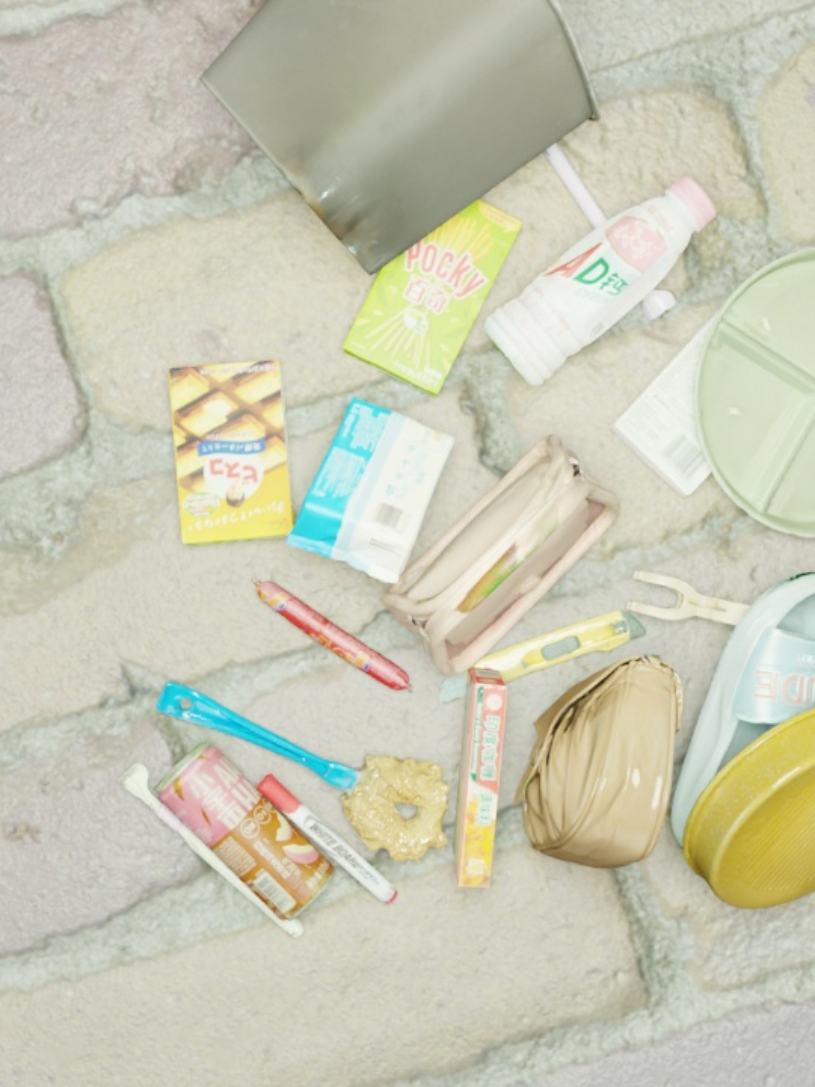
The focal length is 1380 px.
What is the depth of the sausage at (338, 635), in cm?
110.0
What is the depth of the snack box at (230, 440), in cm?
108.9
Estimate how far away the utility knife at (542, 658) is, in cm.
111.8
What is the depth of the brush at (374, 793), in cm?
109.2
